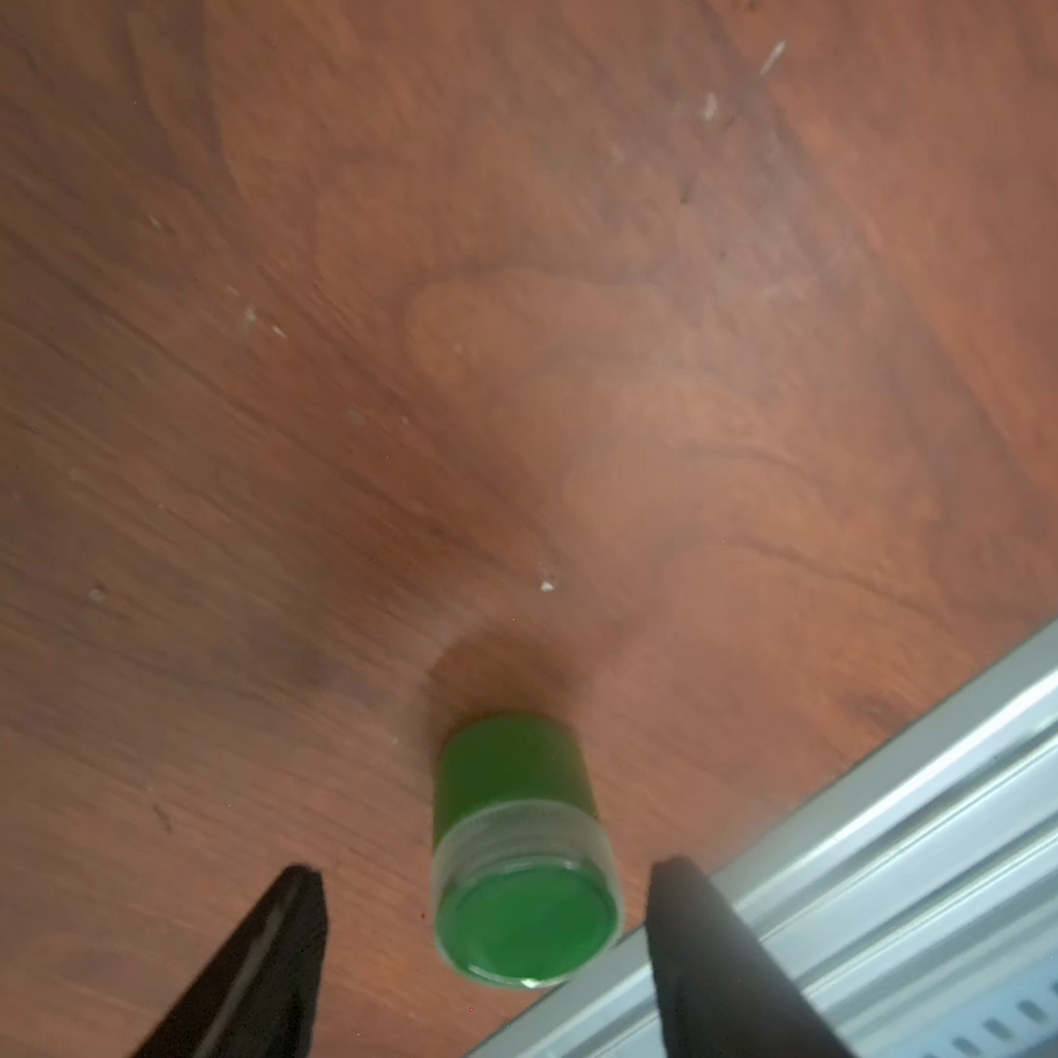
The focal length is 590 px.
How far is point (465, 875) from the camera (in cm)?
10.1
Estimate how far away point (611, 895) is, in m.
0.102
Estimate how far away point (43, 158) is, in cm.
7.8
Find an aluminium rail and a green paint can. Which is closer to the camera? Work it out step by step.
Aluminium rail: at (1034, 732), depth ~ 13.9 cm
Green paint can: at (520, 853), depth ~ 10.0 cm
Comparison: 10.0 < 13.9
Closer to the camera: green paint can
